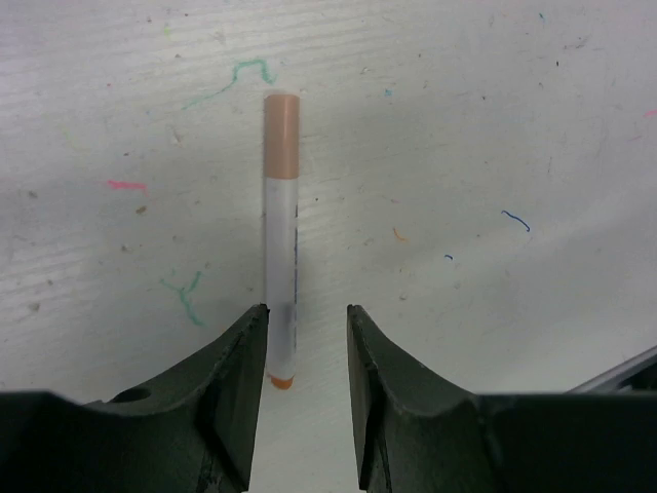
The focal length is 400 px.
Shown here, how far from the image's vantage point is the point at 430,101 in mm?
176

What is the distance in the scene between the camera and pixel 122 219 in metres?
0.14

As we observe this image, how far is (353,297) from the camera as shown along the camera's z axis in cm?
18.7

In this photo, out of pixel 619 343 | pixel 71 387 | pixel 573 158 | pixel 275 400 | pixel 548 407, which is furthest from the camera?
pixel 619 343

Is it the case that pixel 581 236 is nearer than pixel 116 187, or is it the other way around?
pixel 116 187

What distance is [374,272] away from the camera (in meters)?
0.19

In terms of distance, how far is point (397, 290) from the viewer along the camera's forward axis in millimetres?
195

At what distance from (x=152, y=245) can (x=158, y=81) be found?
58 millimetres

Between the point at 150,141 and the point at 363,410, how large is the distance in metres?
0.11

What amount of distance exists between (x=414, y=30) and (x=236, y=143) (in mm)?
88

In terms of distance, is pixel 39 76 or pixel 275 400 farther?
pixel 275 400

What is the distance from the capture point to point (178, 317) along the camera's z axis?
0.16 m

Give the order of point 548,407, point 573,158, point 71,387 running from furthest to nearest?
point 573,158
point 71,387
point 548,407

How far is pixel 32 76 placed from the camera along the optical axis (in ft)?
0.41

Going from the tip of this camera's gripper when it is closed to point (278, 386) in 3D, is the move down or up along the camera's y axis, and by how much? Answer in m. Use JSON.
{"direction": "down", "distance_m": 0.039}

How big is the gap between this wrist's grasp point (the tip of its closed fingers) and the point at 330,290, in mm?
34

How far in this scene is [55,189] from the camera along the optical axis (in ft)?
0.44

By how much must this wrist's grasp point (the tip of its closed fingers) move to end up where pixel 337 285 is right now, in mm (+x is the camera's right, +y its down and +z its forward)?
(9, -8, 34)

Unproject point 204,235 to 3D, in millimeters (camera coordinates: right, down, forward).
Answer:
(-50, -5, 155)

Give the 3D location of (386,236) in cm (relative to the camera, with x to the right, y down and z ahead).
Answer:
(2.4, -0.6, 18.5)

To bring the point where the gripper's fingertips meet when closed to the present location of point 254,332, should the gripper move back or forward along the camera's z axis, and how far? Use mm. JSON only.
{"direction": "back", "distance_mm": 30}

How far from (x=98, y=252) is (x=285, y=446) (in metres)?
0.12

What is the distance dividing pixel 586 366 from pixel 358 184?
0.707 ft

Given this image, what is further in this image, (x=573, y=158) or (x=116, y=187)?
(x=573, y=158)

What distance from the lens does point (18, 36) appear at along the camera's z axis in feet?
0.39

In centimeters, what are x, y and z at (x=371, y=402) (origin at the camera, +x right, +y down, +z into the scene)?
(0.8, 3.4, 9.0)

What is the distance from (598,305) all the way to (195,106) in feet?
0.86
